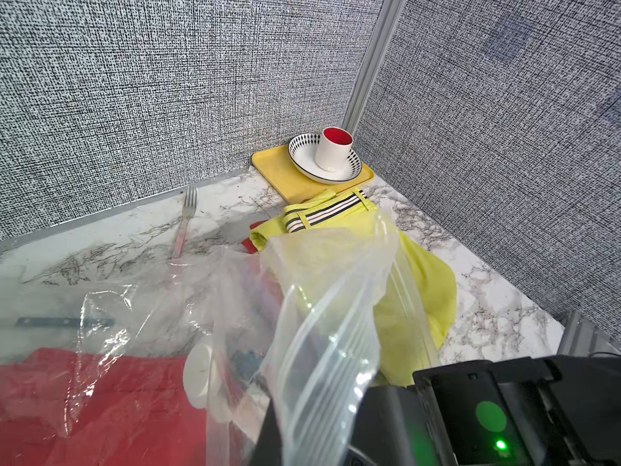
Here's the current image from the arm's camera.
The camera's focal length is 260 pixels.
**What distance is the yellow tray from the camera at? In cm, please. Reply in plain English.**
Maybe 62.9 cm.

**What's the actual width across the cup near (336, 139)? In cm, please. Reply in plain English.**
Close to 8.1 cm.

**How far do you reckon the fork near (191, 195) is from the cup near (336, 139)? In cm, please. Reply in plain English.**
About 39.3 cm.

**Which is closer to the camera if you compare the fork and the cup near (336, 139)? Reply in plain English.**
It's the fork.

